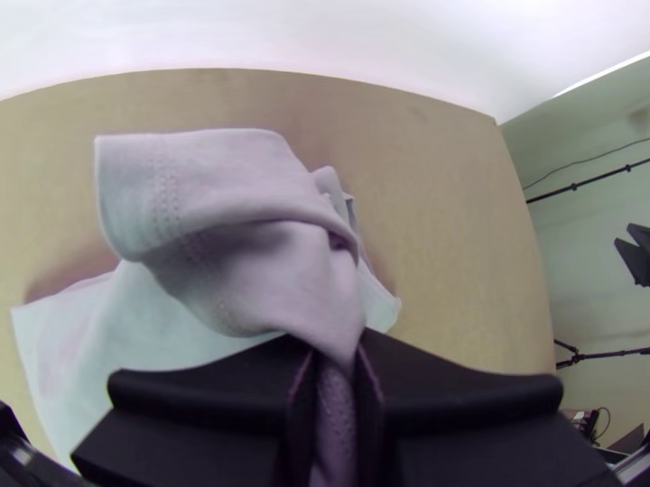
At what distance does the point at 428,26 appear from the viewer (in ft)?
1.080

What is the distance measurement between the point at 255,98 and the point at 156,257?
0.266 meters

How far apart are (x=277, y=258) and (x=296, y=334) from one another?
2.3cm

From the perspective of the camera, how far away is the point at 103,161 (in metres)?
0.076

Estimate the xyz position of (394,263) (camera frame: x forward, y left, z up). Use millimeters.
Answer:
(346, -77, -23)

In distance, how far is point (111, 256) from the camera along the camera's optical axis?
20.4 cm

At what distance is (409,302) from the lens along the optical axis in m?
0.345

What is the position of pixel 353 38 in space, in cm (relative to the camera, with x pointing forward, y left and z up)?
(33.0, -3.3, 25.9)

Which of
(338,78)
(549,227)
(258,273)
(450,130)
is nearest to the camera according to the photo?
(258,273)

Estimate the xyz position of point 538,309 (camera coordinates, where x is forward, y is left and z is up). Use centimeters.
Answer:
(53.9, -45.1, -14.1)

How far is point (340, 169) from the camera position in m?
0.336

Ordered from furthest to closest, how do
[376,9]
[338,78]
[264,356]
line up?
[338,78]
[376,9]
[264,356]

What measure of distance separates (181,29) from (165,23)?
0.020m

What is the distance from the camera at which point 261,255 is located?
9.2 cm

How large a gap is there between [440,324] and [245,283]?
33.5 cm

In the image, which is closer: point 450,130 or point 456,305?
point 456,305

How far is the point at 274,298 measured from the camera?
89 mm

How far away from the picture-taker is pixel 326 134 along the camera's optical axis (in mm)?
336

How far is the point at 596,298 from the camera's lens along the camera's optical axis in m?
1.325

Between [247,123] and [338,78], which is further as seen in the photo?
[338,78]

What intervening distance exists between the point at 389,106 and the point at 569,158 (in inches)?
55.48

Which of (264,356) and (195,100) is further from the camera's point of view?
(195,100)

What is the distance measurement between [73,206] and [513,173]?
0.748 meters
